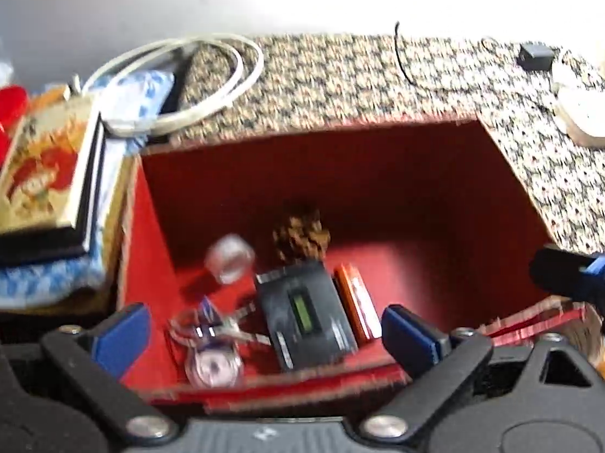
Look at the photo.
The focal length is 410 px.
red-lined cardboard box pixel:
[392, 175]
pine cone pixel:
[301, 231]
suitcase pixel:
not visible
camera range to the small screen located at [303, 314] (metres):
0.314
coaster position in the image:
not in view
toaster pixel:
not found
